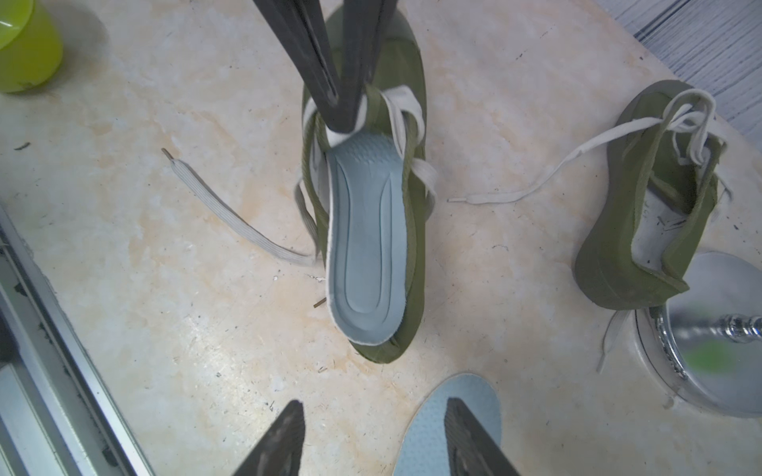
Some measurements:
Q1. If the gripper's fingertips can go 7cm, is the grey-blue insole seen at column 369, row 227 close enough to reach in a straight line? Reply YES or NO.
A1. NO.

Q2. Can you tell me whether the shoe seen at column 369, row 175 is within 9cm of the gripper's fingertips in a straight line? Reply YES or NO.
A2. NO.

